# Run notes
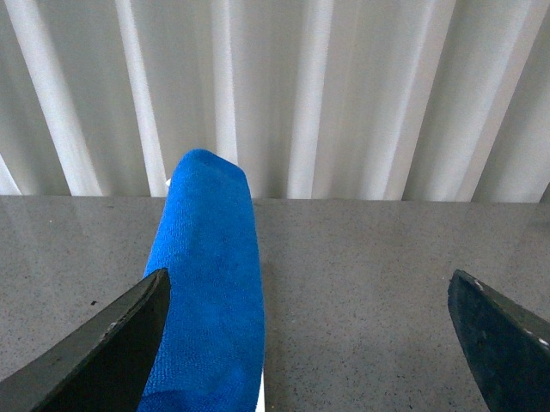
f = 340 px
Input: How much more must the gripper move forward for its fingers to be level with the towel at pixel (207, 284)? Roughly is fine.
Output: approx. 0.11 meters
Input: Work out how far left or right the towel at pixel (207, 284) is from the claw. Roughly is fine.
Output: 0.06 meters left
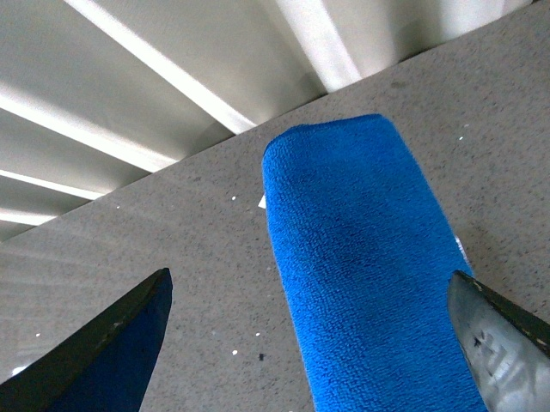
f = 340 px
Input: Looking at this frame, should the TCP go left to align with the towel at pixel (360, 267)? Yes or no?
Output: no
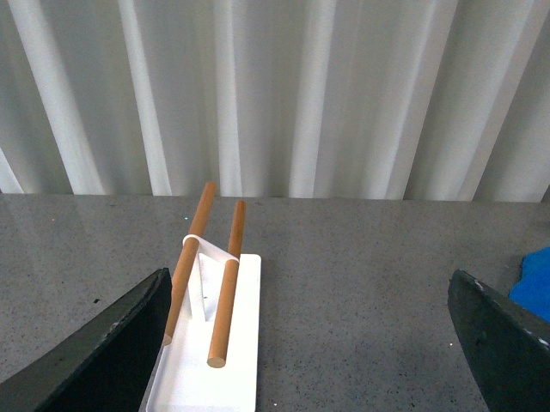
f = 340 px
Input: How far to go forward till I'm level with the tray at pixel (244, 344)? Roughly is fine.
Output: approx. 0.19 meters
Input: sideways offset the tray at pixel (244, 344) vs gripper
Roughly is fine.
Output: 0.04 meters left
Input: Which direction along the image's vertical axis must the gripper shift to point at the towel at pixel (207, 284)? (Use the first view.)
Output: down
